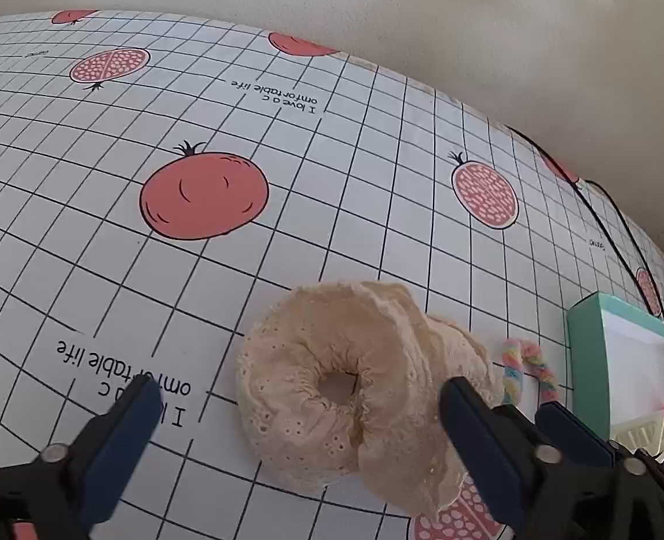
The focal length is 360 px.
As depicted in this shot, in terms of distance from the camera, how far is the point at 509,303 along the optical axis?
7.99 inches

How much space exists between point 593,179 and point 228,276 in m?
0.490

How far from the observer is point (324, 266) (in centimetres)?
17.9

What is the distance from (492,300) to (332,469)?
14.1 centimetres

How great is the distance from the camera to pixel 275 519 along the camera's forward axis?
116 mm

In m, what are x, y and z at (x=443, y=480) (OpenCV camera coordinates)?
(0.040, 0.071, 0.103)

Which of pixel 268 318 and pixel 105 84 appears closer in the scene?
pixel 268 318

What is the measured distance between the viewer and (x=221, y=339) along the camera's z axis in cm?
14.6

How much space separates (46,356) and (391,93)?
30.9 cm

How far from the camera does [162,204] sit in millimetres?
170

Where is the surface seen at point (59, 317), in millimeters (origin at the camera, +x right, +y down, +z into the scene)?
(-124, 21, 127)

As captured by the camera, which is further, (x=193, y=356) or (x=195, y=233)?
(x=195, y=233)

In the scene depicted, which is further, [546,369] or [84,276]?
[546,369]

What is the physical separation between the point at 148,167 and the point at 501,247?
0.230m

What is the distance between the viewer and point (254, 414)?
0.395 feet

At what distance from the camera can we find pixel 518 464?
63 millimetres

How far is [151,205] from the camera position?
168mm
